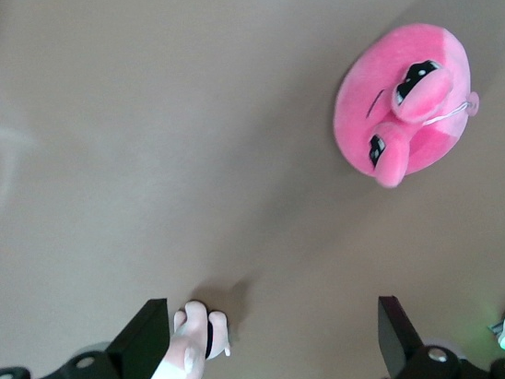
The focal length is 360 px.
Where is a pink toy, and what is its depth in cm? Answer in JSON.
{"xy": [406, 101], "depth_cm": 32.5}
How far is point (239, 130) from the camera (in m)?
0.54
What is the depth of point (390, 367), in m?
0.13
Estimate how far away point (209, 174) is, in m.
0.58
